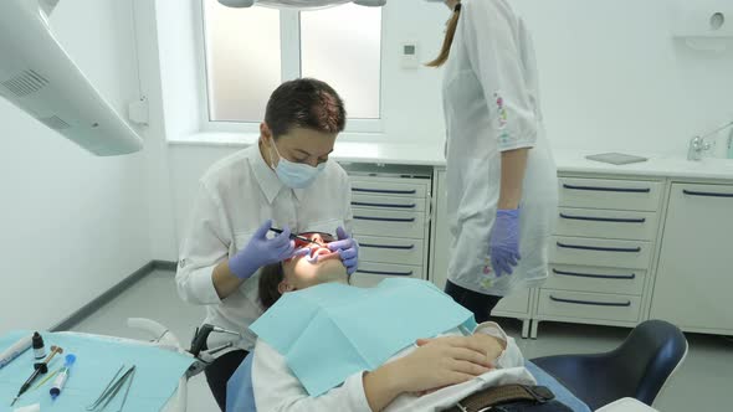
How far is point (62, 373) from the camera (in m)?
0.93
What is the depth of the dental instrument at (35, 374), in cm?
93.9
